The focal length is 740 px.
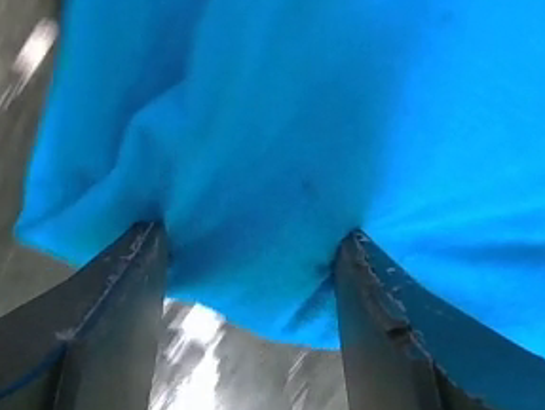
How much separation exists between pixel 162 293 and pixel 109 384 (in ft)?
0.155

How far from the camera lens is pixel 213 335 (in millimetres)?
171

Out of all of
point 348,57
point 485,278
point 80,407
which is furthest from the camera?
point 485,278

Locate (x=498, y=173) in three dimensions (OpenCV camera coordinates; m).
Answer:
(0.046, -0.007, 0.151)

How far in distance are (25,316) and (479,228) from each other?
0.100m

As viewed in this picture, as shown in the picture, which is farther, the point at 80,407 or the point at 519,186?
the point at 519,186

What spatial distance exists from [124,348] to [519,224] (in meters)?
0.089

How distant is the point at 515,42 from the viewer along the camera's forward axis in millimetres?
140

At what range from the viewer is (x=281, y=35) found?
13.6cm

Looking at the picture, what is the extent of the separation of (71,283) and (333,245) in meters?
0.064

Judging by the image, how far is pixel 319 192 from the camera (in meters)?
0.151

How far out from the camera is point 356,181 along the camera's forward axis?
14.9cm

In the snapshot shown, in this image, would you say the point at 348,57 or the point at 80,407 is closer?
the point at 80,407

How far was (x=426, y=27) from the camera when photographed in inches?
5.35

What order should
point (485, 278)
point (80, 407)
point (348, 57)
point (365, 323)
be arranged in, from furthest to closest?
point (485, 278), point (348, 57), point (365, 323), point (80, 407)

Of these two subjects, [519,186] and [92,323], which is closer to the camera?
[92,323]

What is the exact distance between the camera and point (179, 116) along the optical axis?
0.142 m

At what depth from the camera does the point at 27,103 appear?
0.137 meters

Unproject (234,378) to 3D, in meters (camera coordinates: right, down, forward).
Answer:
(-0.009, 0.041, 0.179)

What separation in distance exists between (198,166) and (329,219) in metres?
0.029

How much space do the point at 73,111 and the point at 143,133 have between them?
0.046 feet

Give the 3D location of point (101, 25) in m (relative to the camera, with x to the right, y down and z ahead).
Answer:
(-0.031, -0.032, 0.131)

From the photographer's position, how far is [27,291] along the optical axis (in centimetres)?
15.6
